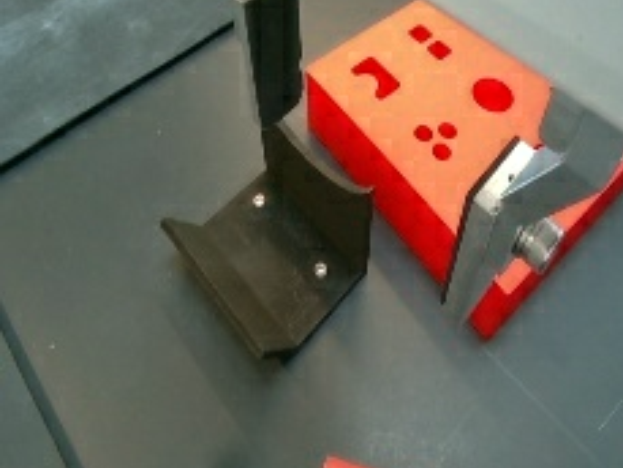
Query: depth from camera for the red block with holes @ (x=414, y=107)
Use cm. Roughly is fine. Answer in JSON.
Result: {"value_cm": 36}
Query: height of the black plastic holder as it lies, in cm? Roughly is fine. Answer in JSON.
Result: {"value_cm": 6}
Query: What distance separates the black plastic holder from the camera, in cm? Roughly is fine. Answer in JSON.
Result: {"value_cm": 34}
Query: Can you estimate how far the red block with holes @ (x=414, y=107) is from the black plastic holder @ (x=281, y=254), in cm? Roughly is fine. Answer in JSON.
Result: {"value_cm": 14}
